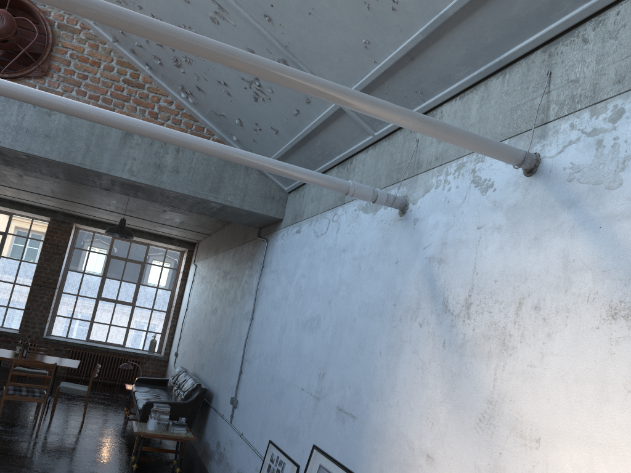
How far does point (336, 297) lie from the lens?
4.73 m

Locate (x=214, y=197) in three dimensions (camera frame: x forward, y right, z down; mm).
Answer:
(6659, -1235, -477)

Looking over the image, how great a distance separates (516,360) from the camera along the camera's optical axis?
2537 mm

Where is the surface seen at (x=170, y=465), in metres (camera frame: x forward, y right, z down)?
(7.41, -1.97, 3.11)

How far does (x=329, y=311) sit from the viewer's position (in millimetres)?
4798

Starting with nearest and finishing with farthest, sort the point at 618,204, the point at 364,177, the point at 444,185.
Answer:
the point at 618,204, the point at 444,185, the point at 364,177

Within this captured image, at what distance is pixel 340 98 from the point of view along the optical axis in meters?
2.38

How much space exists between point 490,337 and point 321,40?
248 centimetres

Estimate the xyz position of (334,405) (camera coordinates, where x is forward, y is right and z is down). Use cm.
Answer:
(424, 15, 131)

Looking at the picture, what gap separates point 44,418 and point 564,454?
8668 mm

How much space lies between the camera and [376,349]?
3.83 m

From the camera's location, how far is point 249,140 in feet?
20.9

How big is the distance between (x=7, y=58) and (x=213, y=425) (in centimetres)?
545

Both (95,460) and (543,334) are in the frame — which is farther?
(95,460)

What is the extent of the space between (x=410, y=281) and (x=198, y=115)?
4.06 meters

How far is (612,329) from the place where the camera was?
2.10 meters

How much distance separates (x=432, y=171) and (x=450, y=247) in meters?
0.65

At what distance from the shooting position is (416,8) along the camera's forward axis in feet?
10.6

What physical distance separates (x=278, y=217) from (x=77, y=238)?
9.57 meters

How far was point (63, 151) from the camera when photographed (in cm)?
611

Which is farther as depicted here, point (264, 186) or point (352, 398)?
point (264, 186)

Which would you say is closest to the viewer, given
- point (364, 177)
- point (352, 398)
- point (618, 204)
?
point (618, 204)

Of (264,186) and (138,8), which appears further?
(264,186)
